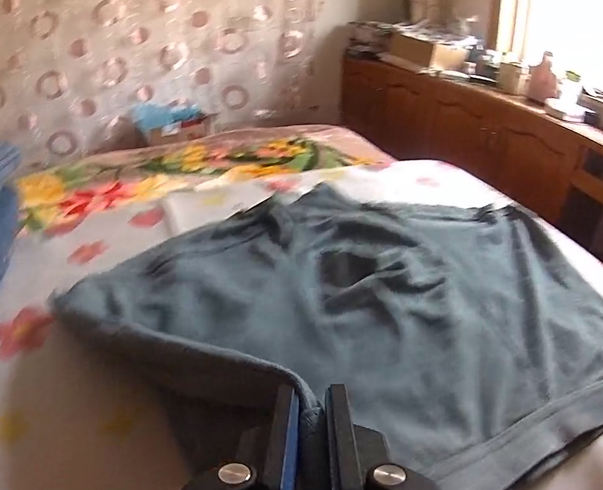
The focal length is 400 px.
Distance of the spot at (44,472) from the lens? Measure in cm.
Approximately 15.4 centimetres.

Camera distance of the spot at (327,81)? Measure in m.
Approximately 2.209 metres.

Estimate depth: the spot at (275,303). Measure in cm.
Approximately 26.8 centimetres.

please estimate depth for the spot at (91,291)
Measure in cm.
Approximately 26.1 centimetres.

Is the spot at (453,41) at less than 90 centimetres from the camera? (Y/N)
N.

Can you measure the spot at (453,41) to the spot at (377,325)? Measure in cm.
Approximately 185.3 centimetres.

